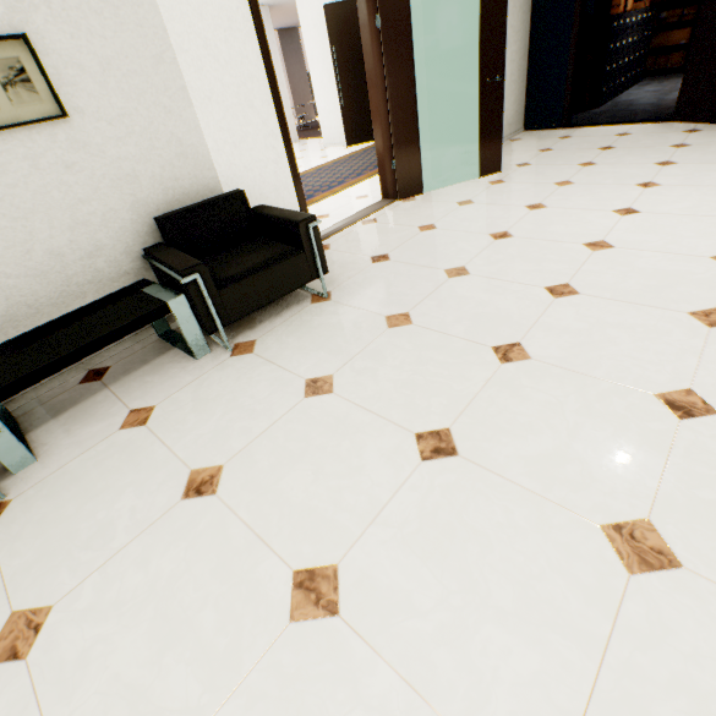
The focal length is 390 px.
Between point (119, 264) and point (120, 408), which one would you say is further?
point (119, 264)

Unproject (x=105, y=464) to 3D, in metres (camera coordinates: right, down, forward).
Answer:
(-1.28, 0.54, 1.98)

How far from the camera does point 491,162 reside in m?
4.82

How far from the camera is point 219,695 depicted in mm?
1154

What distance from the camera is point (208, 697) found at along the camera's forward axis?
1.16 meters

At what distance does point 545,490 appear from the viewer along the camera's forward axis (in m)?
1.49

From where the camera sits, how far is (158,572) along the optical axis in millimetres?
1479

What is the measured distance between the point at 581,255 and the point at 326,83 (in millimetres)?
7834

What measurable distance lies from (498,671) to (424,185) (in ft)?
16.6

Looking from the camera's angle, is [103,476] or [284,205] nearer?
[103,476]

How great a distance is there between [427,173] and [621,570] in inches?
193

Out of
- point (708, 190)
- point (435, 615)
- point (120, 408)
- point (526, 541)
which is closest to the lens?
point (435, 615)

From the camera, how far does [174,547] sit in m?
1.55

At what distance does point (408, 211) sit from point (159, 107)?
2.59 meters

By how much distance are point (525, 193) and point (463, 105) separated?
201cm

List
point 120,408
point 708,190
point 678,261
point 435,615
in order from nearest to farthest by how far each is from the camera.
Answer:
point 435,615
point 120,408
point 678,261
point 708,190

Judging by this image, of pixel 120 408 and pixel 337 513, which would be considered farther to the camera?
pixel 120 408

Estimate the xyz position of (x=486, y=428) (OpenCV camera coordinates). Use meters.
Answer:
(0.57, 0.31, 1.76)

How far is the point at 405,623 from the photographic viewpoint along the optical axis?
1.22 metres

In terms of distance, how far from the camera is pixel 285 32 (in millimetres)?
13761

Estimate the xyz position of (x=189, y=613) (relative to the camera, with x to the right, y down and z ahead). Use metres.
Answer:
(-0.57, 0.87, 1.35)

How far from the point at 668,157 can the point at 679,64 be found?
296 inches

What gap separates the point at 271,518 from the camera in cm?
158
